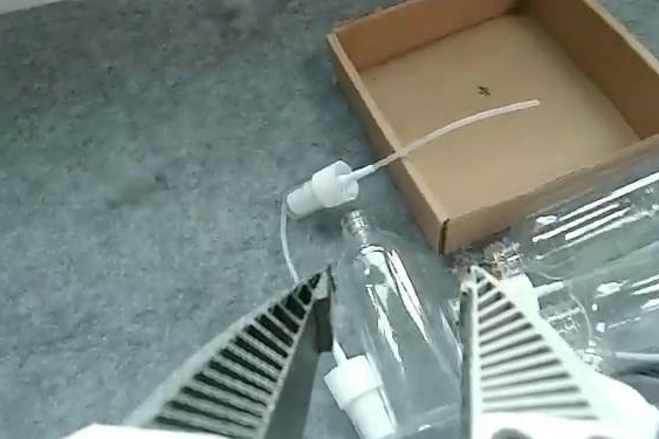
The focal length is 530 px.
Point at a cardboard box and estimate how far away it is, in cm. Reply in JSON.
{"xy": [385, 145], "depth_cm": 29.2}
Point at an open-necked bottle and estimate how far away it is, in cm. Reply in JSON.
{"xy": [385, 301], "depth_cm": 28.1}
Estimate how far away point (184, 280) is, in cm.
29.9
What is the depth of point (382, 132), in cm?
28.8
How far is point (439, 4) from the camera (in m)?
0.339
